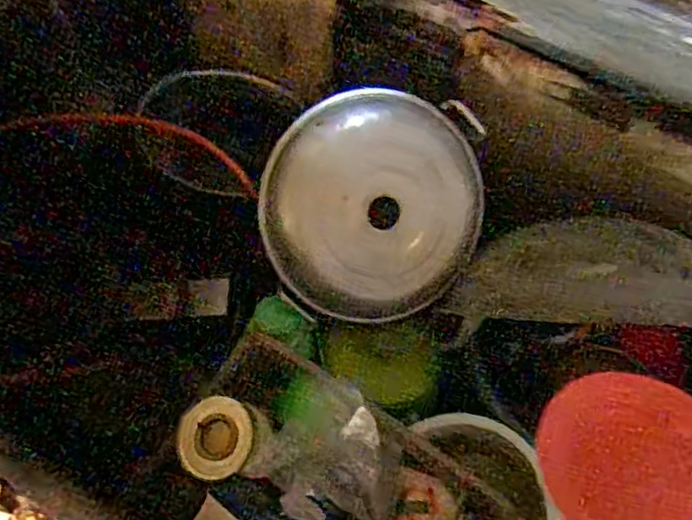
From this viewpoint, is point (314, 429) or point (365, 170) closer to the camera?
point (314, 429)

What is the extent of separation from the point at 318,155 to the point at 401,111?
0.490 ft

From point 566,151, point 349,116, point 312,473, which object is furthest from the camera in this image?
point 566,151

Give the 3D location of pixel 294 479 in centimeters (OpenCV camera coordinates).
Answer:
(-6.0, 25.5, 73.1)

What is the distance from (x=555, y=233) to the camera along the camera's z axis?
1.04 meters

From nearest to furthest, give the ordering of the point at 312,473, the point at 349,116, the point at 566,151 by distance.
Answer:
the point at 312,473, the point at 349,116, the point at 566,151

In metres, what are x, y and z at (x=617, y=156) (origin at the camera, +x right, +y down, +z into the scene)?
(0.447, -0.170, 1.036)

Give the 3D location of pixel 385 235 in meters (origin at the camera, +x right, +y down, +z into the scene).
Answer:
(0.063, -0.038, 1.001)

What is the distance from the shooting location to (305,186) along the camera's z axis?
0.97 metres

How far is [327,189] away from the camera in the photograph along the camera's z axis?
97.8 centimetres

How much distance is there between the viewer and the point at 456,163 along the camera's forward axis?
40.02 inches

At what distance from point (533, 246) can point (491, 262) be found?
7.4 centimetres

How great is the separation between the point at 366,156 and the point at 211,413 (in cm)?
45.1

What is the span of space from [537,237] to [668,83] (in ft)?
1.01

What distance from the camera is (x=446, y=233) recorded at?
101.2 cm

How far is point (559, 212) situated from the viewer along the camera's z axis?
105.0 cm

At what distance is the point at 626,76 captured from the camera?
3.344 feet

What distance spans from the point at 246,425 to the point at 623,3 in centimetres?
85.5

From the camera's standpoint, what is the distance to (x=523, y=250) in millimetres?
1045

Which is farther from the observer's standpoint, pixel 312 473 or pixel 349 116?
pixel 349 116

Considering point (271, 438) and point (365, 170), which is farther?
point (365, 170)

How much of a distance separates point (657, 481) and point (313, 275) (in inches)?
22.05

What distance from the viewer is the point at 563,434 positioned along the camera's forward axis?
2.910 ft
